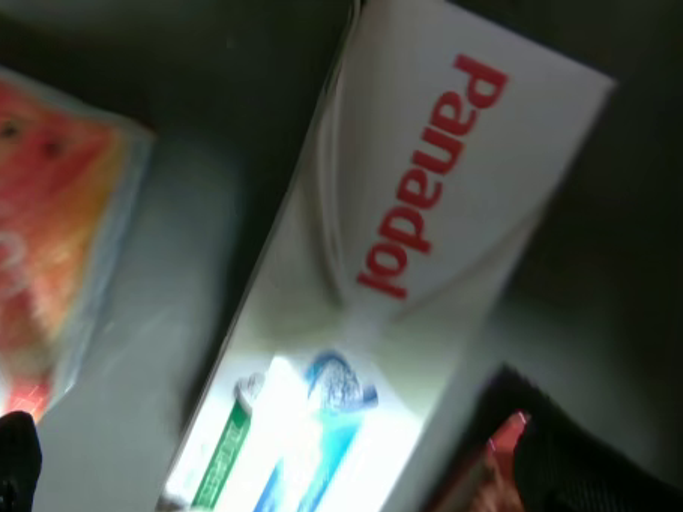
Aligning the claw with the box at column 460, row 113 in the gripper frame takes 2 in right and 2 in up.
